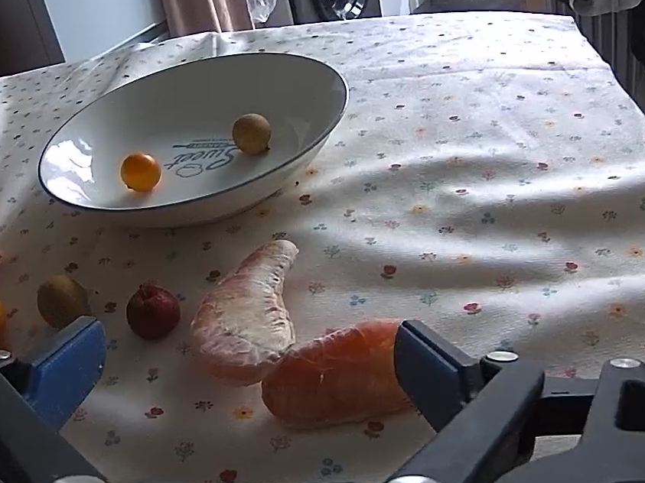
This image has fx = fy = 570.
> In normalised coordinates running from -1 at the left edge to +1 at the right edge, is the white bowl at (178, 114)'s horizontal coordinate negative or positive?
Negative.
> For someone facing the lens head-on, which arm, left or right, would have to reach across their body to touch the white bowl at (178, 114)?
Left.
